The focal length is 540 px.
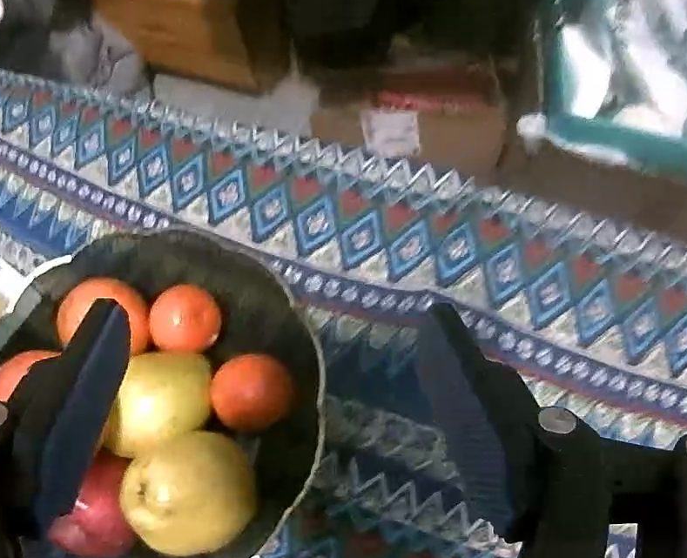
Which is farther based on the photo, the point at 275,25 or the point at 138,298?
the point at 275,25

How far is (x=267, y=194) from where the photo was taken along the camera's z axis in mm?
389

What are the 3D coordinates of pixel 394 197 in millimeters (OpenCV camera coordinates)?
(36, -57, 376)

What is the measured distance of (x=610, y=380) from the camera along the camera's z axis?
12.40 inches

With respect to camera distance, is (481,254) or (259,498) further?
(481,254)

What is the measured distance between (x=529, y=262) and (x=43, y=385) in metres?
0.310

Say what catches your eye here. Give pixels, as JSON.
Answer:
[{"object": "teal bin", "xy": [686, 137]}]

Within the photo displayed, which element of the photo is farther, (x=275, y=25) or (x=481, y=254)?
(x=275, y=25)

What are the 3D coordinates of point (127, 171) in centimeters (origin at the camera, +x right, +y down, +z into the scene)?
(-17.8, -8.6, 41.2)

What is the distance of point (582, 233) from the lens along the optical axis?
340 millimetres

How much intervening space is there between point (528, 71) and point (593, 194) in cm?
16.2

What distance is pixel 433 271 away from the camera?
333 mm

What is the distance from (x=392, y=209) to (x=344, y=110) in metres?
0.391

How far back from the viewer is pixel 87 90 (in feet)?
1.443

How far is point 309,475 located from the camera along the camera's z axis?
25.8cm

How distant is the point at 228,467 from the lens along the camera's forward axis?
9.91 inches

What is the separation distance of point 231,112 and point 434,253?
686 millimetres

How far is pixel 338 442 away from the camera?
294mm
